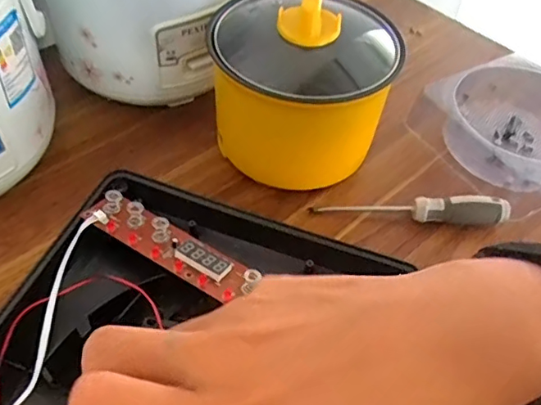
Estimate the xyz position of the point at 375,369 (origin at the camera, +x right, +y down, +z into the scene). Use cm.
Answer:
(3.2, 5.1, 15.9)

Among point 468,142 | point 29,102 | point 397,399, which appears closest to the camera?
point 397,399

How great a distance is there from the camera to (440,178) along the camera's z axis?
1.778 feet

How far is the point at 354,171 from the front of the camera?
0.533 m

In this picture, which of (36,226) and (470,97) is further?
(470,97)

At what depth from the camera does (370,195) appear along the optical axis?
53.1 cm

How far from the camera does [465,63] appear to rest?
734 millimetres

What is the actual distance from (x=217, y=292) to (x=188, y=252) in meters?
0.041

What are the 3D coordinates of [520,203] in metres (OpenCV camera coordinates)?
(0.254, 0.001, 0.538)

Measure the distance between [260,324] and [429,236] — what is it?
35.2 cm

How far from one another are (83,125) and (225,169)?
162 mm

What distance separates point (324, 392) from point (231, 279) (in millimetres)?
236

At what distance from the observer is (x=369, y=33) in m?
0.504

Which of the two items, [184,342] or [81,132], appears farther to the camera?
[81,132]

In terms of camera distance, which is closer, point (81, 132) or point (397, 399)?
point (397, 399)

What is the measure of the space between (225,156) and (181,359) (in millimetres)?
378

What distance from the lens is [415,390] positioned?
0.517ft

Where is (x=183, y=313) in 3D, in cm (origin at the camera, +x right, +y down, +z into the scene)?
(-6.8, 8.6, 40.9)

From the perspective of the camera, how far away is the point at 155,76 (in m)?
0.530

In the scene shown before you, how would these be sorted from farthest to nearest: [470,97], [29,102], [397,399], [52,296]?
[470,97]
[29,102]
[52,296]
[397,399]

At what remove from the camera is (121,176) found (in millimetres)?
451

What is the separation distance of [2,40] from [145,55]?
0.444 ft

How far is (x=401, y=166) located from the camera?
1.833ft
